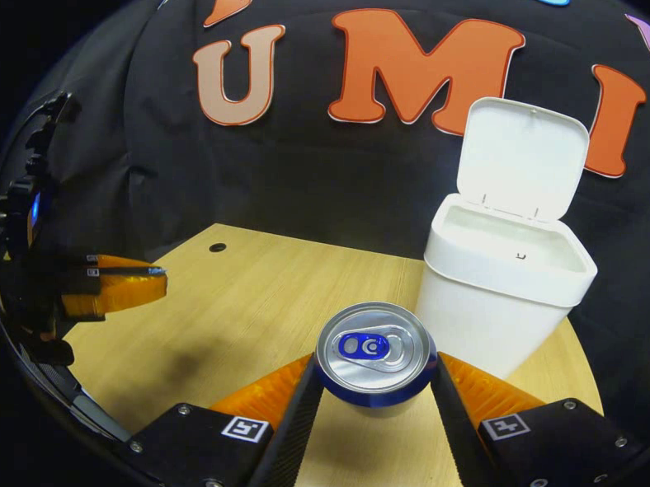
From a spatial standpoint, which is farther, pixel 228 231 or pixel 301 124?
pixel 228 231

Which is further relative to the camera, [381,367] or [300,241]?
[300,241]

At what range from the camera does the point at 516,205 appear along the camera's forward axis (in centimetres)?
33.0

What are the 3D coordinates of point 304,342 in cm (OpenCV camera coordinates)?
(-4.2, 20.0, 44.7)

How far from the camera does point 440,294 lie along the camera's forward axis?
0.907 ft

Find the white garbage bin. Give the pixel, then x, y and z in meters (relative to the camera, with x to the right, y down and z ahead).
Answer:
(503,287), at (0.178, 0.052, 0.221)

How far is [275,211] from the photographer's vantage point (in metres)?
0.76

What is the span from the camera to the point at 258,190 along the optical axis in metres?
0.72

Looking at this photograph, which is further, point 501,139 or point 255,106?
point 255,106

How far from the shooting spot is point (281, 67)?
439 millimetres

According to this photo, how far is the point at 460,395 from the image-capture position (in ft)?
0.28

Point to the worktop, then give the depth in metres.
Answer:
(239, 313), 0.509 metres

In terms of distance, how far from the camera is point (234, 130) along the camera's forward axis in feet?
1.99

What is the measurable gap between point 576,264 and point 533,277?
0.09 m

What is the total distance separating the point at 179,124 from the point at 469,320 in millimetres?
879

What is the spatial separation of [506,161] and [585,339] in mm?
706

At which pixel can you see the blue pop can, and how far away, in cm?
(376, 353), 11.9 cm

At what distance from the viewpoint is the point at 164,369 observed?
357mm

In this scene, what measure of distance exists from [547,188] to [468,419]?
390 millimetres

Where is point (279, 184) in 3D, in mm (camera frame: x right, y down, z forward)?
(-124, -176, 680)
